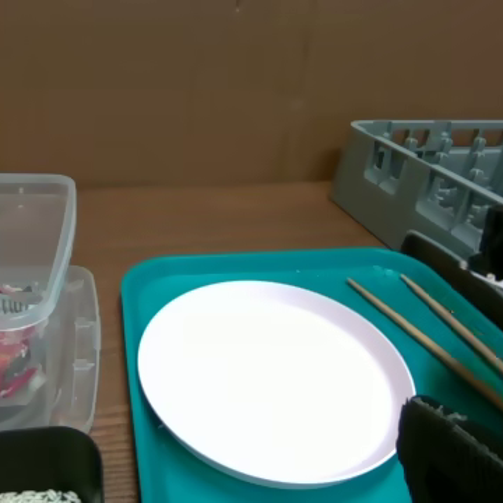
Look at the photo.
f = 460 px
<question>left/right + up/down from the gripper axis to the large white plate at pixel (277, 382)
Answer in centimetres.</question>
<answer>right 6.5; down 14.9</answer>
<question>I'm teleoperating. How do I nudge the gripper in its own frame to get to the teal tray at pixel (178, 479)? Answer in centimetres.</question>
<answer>left 0.4; down 15.5; forward 10.2</answer>
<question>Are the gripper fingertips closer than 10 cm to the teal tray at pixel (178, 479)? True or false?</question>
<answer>False</answer>
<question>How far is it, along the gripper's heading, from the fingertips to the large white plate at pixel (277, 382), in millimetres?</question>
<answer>175</answer>
